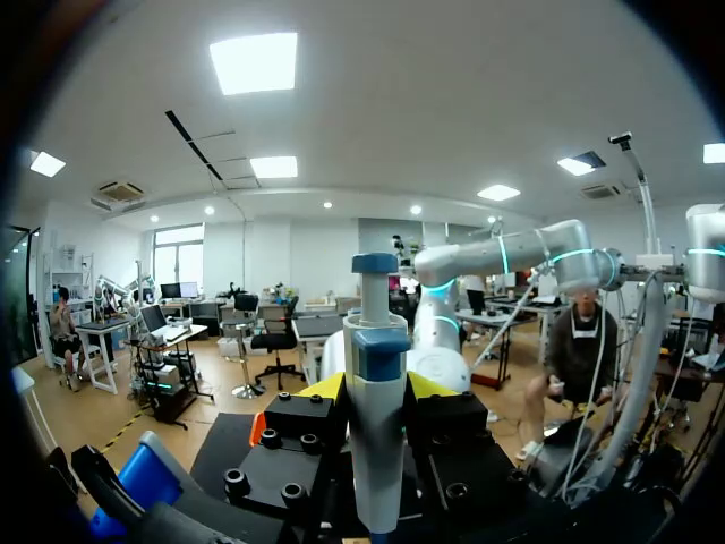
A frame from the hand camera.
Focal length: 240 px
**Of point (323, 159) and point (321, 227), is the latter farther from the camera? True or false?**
True

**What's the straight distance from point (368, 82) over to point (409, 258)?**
Approximately 1.74 metres.

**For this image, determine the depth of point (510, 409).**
Somewhere near 1.67 metres.

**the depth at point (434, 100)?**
It's about 1.57 metres away.

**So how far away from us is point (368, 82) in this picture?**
1.37 metres or so.

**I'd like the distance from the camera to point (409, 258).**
That's 2.46 metres.

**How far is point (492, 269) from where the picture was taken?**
Its depth is about 0.56 metres.

